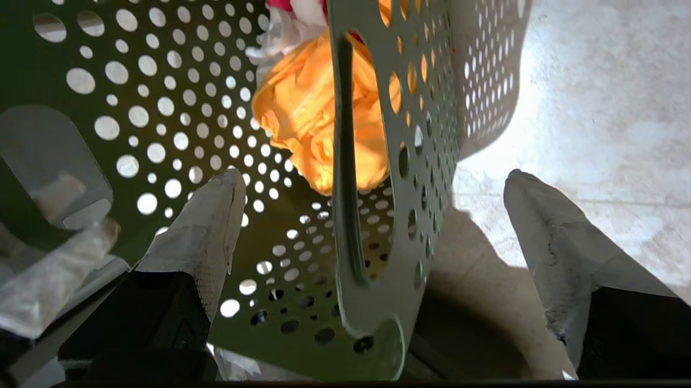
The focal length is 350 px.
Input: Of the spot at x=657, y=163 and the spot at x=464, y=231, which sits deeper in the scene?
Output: the spot at x=464, y=231
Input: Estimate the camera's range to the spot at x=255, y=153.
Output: roughly 17.1 inches
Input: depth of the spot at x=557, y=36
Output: roughly 13.8 inches
